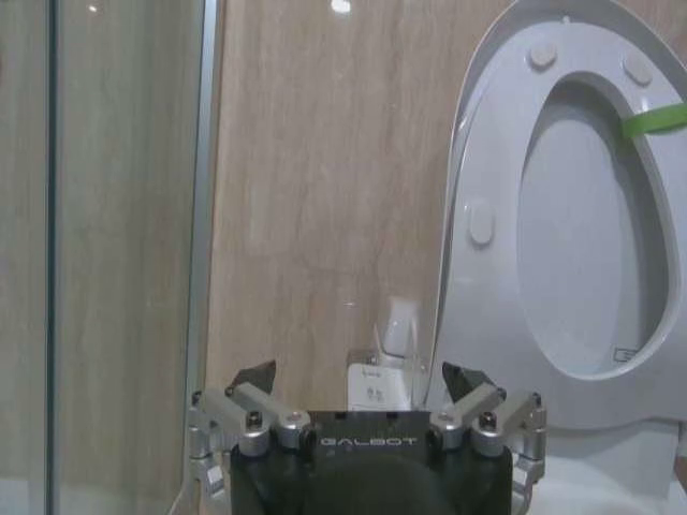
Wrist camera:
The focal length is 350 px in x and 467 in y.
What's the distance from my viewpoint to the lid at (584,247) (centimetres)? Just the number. 49.7
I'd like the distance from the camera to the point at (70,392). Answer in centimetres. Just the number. 43.6
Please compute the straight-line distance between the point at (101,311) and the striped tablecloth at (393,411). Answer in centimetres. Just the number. no striped tablecloth in this image
